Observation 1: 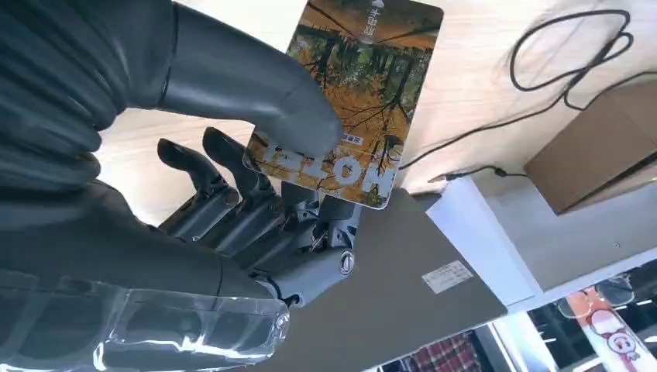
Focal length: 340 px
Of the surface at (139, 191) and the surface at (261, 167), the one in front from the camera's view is the surface at (261, 167).
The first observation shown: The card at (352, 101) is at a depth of 12.6 centimeters.
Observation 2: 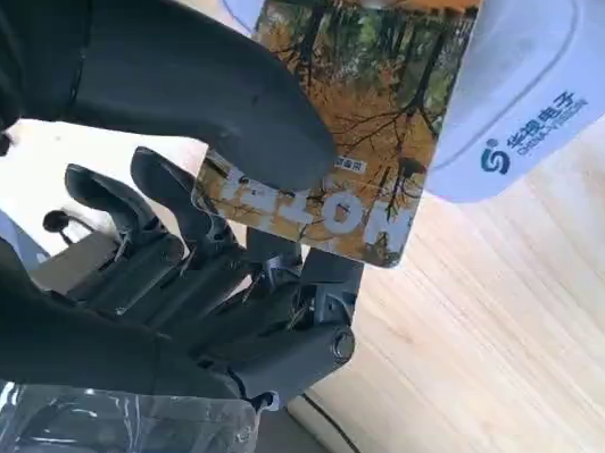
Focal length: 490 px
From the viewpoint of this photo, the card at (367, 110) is 11.9 centimeters away.
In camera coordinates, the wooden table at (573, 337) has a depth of 21.7 centimeters.
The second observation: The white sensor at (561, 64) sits 12.5 centimeters from the camera.
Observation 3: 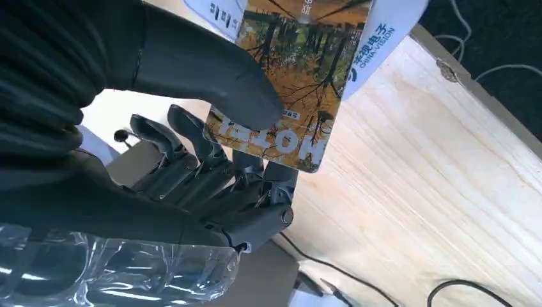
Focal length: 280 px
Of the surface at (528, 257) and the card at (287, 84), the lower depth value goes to the card at (287, 84).
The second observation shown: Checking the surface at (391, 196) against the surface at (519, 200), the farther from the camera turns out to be the surface at (519, 200).
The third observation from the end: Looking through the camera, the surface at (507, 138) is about 55.7 centimeters away.
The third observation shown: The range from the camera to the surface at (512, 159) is 16.4 centimeters.
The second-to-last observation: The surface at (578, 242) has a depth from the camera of 18.7 centimeters.
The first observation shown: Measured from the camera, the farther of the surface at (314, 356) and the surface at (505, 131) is the surface at (505, 131).
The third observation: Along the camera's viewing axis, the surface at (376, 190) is 25.3 centimeters out.
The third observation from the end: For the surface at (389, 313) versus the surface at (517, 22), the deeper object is the surface at (389, 313).
